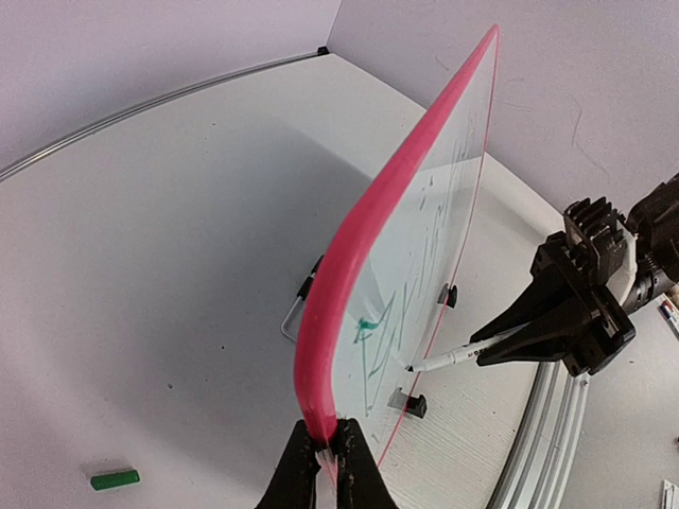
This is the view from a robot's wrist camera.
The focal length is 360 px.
- From the camera, how far is the point at (x=418, y=63)?
(A) 0.38 m
(B) 0.77 m
(C) 3.26 m
(D) 1.59 m
- B
- how far away is the marker @ (x=456, y=355) from the camera in this shot
(A) 0.41 m
(B) 0.12 m
(C) 0.22 m
- C
- Between the point at (x=623, y=327) and the point at (x=564, y=369), which is further from where the shot was taken?
(A) the point at (x=623, y=327)
(B) the point at (x=564, y=369)
- B
- Quick one: depth of the point at (x=255, y=112)?
(A) 0.57 m
(B) 1.12 m
- A
- distance camera the point at (x=542, y=316)
(A) 0.10 m
(B) 0.21 m
(C) 0.02 m
(D) 0.05 m
- B
- i need the depth for the point at (x=379, y=211)
(A) 0.05 m
(B) 0.02 m
(C) 0.07 m
(D) 0.03 m
- C
- Please tell me the depth of the point at (x=512, y=199) as seen from the camera.
(A) 0.45 m
(B) 0.66 m
- B
